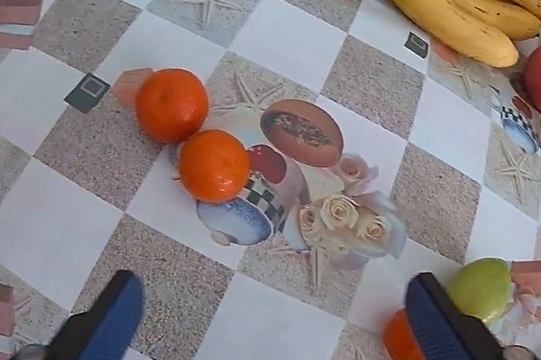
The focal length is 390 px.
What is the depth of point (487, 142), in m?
0.26
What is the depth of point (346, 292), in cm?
20.3
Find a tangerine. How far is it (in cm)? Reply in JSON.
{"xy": [212, 157], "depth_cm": 18.3}
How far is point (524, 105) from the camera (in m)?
0.29
